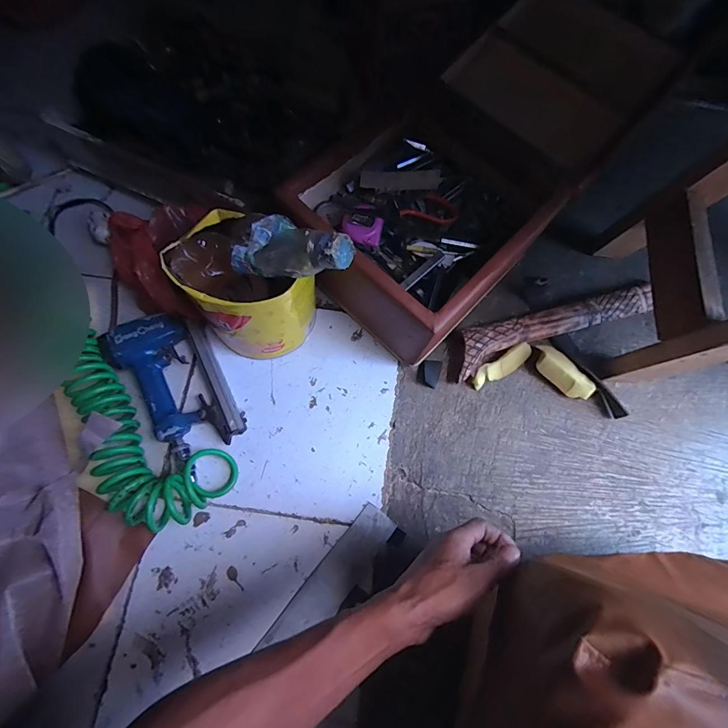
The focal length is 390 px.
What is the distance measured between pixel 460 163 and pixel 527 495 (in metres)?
0.48

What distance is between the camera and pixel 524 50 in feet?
1.79

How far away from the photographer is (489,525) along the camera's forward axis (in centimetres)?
41.0

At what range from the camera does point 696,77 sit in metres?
0.73

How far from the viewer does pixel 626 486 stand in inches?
20.83

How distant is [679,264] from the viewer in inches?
18.93

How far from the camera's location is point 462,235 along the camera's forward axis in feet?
1.88

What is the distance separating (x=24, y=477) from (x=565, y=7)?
93.6cm

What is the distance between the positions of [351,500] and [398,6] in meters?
0.64

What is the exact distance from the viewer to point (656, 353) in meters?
0.48

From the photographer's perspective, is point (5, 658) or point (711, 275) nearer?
point (5, 658)

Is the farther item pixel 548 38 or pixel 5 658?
pixel 548 38

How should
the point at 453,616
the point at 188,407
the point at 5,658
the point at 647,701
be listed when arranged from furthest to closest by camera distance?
the point at 188,407, the point at 5,658, the point at 453,616, the point at 647,701

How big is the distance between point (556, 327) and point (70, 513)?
26.91 inches

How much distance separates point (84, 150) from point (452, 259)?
0.56 m

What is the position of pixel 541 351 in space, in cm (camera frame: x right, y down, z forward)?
(26.2, -1.9, 57.0)

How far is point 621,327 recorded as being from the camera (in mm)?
600

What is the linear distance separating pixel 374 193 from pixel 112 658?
0.67 metres

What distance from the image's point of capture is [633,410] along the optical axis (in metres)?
0.56

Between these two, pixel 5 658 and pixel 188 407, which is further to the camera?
pixel 188 407

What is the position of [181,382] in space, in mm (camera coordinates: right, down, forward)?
(-255, 26, 539)

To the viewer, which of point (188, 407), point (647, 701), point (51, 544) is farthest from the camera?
point (188, 407)

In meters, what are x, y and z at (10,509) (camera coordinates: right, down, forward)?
(-0.398, 0.165, 0.437)
